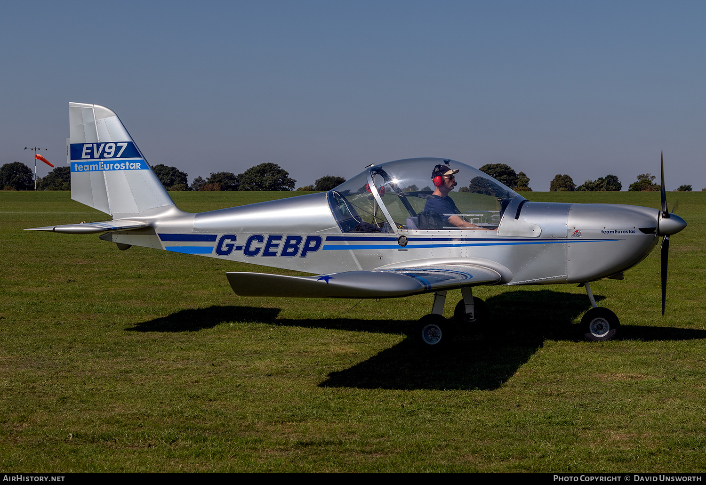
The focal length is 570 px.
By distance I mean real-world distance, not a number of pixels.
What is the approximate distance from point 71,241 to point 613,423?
66.5ft

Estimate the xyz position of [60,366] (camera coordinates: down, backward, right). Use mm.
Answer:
(1378, -6387, -3245)

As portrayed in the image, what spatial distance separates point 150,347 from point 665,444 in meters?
5.69

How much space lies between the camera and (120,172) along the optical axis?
888cm

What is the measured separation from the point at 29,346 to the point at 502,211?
20.2 ft

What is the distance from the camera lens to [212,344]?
7.40 m

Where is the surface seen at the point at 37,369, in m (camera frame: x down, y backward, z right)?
(1.39, -6.26, -3.44)

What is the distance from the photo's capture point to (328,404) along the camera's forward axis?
527 centimetres

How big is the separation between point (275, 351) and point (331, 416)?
90.0 inches

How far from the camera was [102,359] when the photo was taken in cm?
666

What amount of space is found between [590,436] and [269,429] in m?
2.56

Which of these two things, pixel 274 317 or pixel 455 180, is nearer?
pixel 455 180

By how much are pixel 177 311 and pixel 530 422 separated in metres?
6.49

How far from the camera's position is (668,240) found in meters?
6.95

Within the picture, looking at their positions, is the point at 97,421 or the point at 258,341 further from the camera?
the point at 258,341

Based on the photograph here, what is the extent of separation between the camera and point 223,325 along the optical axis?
8523 millimetres

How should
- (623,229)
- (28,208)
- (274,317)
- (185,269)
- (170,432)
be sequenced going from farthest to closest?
(28,208) → (185,269) → (274,317) → (623,229) → (170,432)

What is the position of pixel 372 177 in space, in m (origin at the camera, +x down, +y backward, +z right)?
(-0.84, -7.48, 0.25)

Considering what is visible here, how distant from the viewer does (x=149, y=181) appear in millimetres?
8859

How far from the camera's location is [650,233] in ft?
22.3

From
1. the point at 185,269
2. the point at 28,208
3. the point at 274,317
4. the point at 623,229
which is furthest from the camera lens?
the point at 28,208

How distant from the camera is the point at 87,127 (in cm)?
894

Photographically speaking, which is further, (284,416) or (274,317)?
(274,317)
